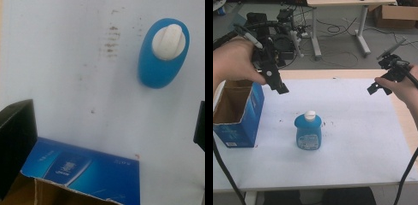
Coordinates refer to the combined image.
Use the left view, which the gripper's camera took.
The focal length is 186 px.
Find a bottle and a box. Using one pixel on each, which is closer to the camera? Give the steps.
Bottle: at (163, 50), depth ≈ 19.0 cm
Box: at (86, 171), depth ≈ 31.6 cm
Comparison: 19.0 < 31.6
Closer to the camera: bottle
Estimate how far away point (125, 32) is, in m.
0.38
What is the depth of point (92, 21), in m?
0.39
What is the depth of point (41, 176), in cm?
27.7
